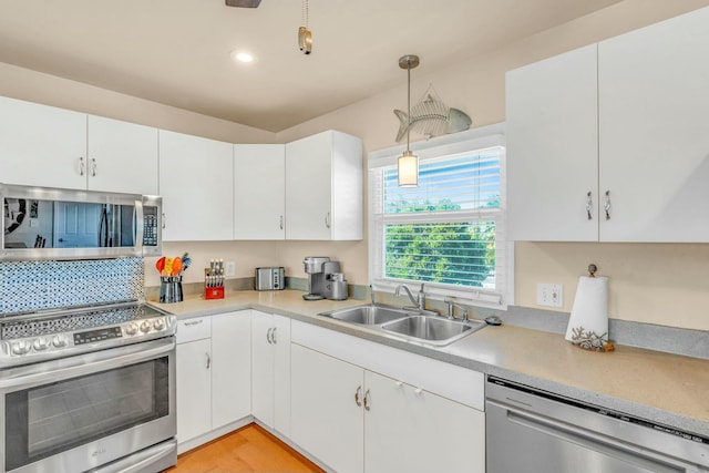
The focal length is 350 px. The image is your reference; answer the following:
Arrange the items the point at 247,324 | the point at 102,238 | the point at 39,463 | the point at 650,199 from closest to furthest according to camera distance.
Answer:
the point at 650,199, the point at 39,463, the point at 102,238, the point at 247,324

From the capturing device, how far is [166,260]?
2545 millimetres

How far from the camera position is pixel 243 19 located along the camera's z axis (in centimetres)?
167

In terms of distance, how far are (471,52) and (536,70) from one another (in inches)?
23.0

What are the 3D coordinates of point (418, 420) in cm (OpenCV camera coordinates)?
(29, 83, 158)

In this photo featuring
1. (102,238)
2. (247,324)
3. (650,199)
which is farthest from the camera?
(247,324)

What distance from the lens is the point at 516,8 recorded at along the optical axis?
1.61m

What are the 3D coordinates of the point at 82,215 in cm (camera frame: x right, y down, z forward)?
(-158, -12, 204)

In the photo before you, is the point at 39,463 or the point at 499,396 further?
the point at 39,463

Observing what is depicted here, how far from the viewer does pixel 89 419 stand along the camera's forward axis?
1.83m

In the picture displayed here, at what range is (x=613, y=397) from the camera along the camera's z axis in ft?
3.50

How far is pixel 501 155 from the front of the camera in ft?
6.42

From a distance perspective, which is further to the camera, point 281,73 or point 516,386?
point 281,73

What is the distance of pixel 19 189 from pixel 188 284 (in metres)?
1.28

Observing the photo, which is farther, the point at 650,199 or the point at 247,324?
the point at 247,324

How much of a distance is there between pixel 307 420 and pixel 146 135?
2.13 m

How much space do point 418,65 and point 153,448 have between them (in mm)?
2751

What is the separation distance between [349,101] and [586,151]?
1766 mm

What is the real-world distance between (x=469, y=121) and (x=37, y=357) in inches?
100

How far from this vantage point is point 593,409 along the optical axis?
1.12m

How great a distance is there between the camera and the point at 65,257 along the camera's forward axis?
196cm

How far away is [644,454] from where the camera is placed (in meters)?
1.03

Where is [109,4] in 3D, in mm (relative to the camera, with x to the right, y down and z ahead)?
(-1104, -1042, 1575)
